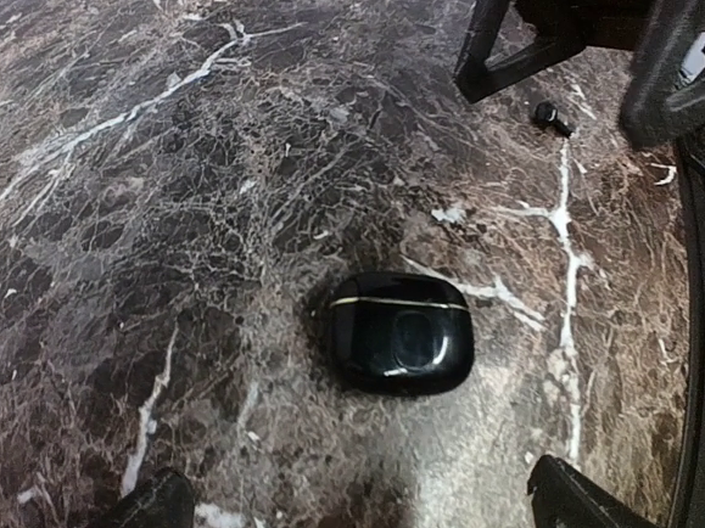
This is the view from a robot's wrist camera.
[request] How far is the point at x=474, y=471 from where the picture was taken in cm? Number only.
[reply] 13.9
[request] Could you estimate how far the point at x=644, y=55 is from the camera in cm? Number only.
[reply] 8.1
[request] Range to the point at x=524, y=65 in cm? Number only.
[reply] 16.5
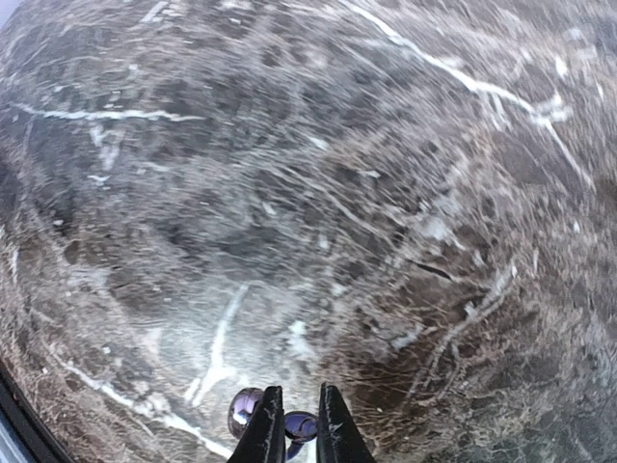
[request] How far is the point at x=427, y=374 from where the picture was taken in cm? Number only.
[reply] 12.8
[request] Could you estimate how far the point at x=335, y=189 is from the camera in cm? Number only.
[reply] 15.2
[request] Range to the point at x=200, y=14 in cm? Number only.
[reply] 19.6
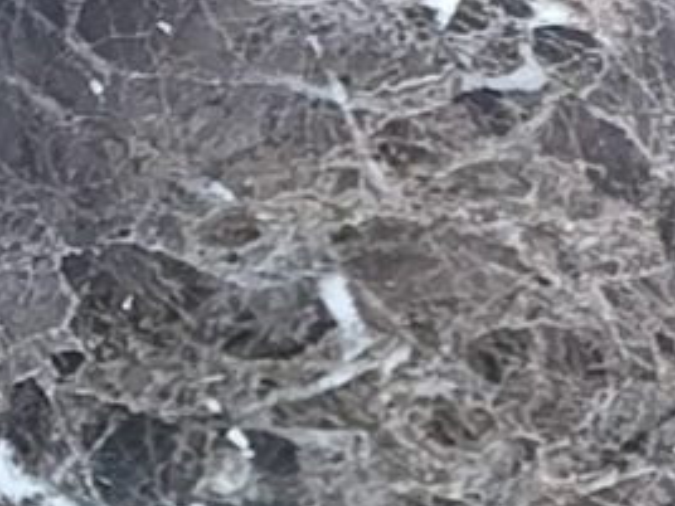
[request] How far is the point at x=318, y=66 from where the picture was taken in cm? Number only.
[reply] 12.5
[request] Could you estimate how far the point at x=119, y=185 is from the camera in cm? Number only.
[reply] 12.4
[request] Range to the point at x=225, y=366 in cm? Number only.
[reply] 11.2
